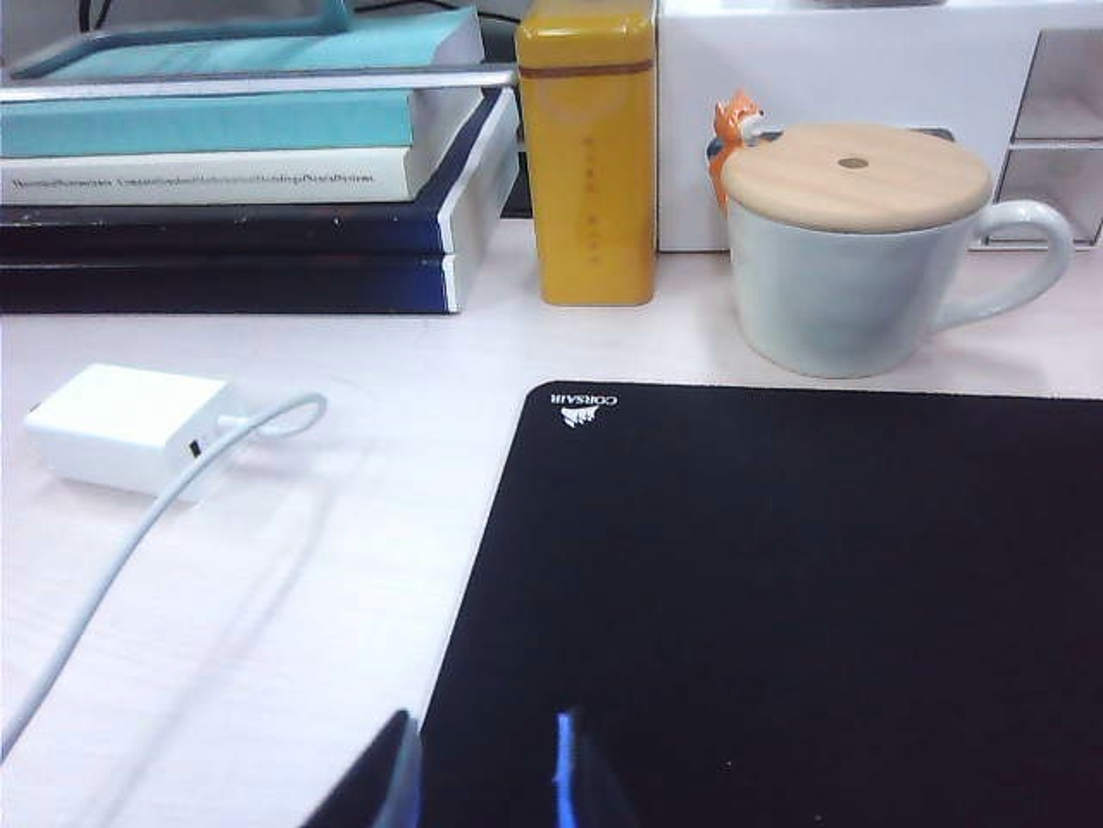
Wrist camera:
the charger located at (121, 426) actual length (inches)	2.8
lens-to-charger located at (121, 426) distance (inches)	11.6
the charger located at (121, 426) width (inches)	1.9
